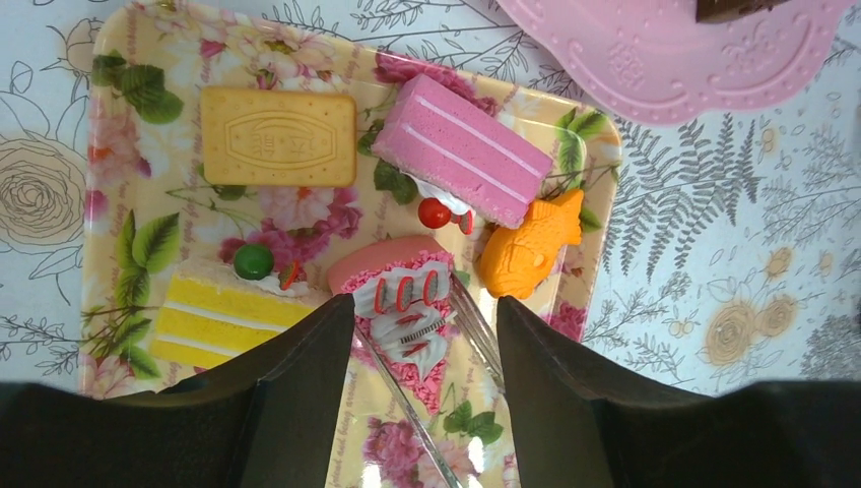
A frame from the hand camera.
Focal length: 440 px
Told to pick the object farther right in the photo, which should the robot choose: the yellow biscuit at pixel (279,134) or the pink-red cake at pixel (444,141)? the pink-red cake
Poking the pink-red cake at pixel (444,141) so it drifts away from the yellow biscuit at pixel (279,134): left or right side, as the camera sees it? left
